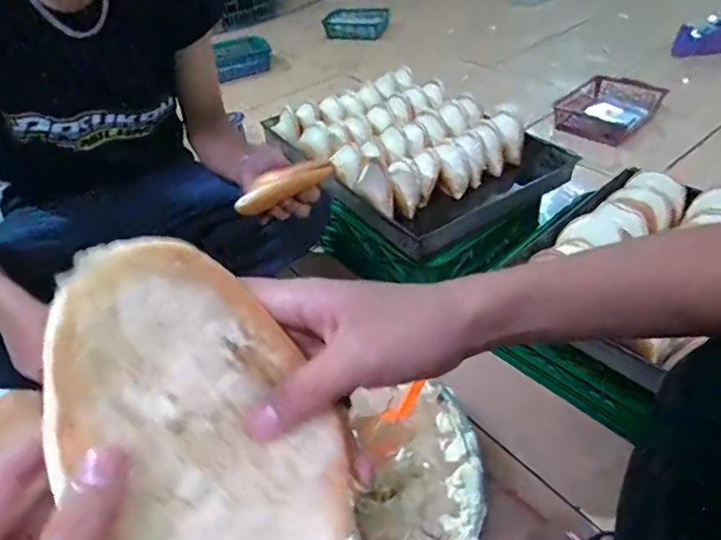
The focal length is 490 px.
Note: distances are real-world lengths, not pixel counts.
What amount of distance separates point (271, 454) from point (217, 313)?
71mm

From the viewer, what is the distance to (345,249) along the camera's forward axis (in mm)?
1120

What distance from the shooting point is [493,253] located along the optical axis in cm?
104.4

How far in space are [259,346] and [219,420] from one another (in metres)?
0.038

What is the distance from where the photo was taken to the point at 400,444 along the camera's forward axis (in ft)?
2.010

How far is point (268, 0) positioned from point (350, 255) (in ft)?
6.764

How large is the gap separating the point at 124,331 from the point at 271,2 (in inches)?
110.05

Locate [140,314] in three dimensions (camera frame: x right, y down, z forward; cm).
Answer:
(-9.8, 2.0, 22.0)

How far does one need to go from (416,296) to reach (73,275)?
15.3cm

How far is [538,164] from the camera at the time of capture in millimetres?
1048

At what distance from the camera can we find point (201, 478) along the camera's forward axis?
8.19 inches

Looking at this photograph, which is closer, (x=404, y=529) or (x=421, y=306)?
(x=421, y=306)

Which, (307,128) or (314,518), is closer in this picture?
(314,518)

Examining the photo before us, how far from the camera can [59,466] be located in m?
0.185

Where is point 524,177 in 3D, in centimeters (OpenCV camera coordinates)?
(35.2, -19.8, 106.0)

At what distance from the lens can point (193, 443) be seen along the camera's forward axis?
21.6cm

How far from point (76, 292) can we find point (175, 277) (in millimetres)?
40

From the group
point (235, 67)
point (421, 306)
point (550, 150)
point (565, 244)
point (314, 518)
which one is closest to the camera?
point (314, 518)

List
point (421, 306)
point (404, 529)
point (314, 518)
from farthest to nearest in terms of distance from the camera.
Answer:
point (404, 529) → point (421, 306) → point (314, 518)

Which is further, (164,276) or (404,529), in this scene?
(404,529)

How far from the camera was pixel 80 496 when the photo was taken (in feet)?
0.576

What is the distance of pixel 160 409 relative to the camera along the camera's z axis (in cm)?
21.9

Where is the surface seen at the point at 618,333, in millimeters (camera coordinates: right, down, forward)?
(156, 39, 299)
